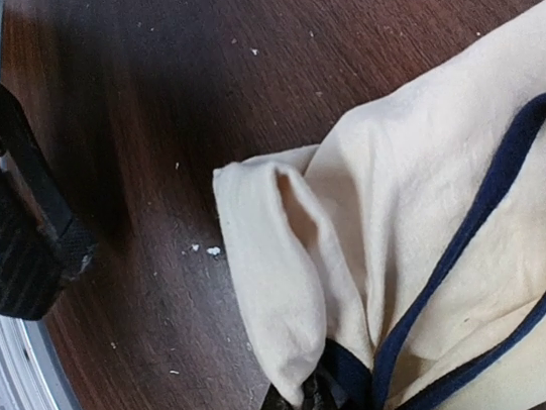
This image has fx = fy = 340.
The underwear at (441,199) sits 76 millimetres from the camera.
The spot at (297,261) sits 79 millimetres from the camera.
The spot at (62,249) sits 106 millimetres from the camera.
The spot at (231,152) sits 107 millimetres from the camera.
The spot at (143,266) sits 120 millimetres from the camera.
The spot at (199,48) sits 113 millimetres from the camera.
